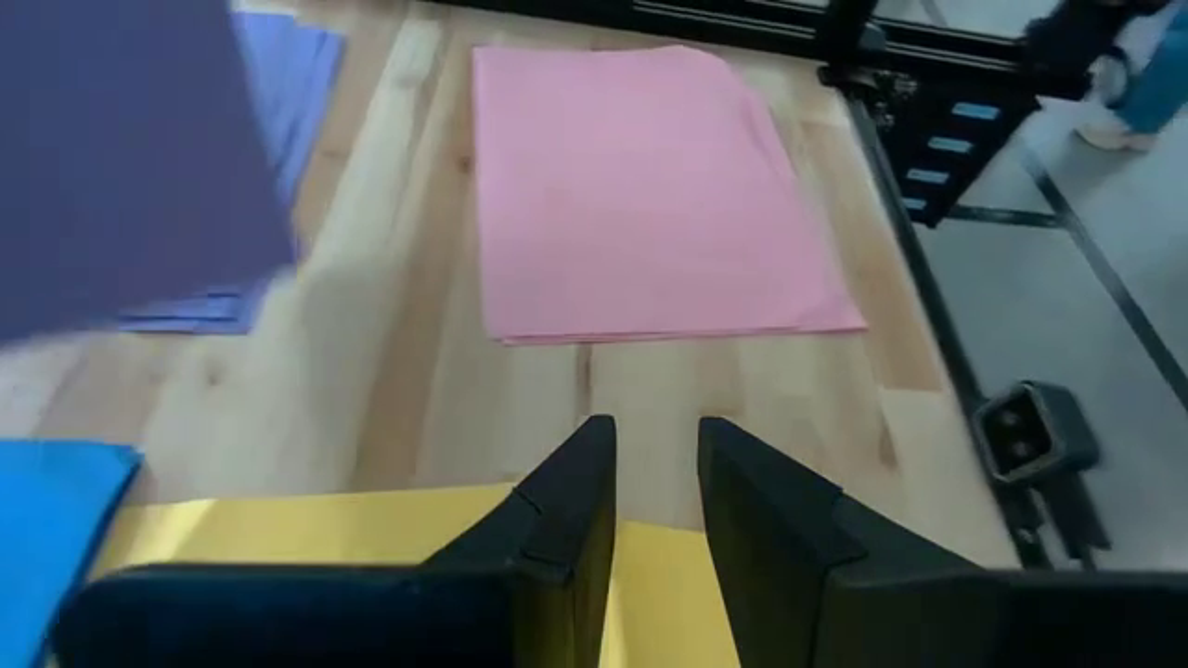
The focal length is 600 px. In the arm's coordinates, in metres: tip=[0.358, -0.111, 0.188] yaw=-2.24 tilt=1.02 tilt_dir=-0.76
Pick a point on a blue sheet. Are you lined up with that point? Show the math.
Blue sheet: pixel (64, 475)
Where the gripper would land if it went straight down: (558, 657)
Error right in the image ≈ -0.228 m
Error up in the image ≈ 0.066 m
Image right, in the arm's axes = (cos(yaw), sin(yaw)) = (cos(-2.24), sin(-2.24)) = (-0.620, -0.784)
Image up, in the arm's axes = (-sin(yaw), cos(yaw)) = (0.784, -0.620)
Move = error right · image right + error up · image up = -0.228 · (-0.620, -0.784) + 0.066 · (0.784, -0.620) = (0.193, 0.138) m
New position = tip + move = (0.358, -0.111) + (0.193, 0.138) = (0.551, 0.027) m
Distance to move = √(0.193² + 0.138²) = 0.237 m
Lined up (within 0.02 m)? 0.237 ≥ 0.02, so no
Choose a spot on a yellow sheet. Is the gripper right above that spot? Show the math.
Yellow sheet: pixel (381, 527)
Where the gripper would land if it went straight down: (558, 657)
Error right in the image ≈ -0.085 m
Error up in the image ≈ 0.051 m
Image right, in the arm's axes = (cos(yaw), sin(yaw)) = (cos(-2.24), sin(-2.24)) = (-0.620, -0.784)
Image up, in the arm's axes = (-sin(yaw), cos(yaw)) = (0.784, -0.620)
Move = error right · image right + error up · image up = -0.085 · (-0.620, -0.784) + 0.051 · (0.784, -0.620) = (0.093, 0.035) m
New position = tip + move = (0.358, -0.111) + (0.093, 0.035) = (0.451, -0.076) m
Distance to move = √(0.093² + 0.035²) = 0.099 m
Lined up (within 0.02 m)? 0.099 ≥ 0.02, so no
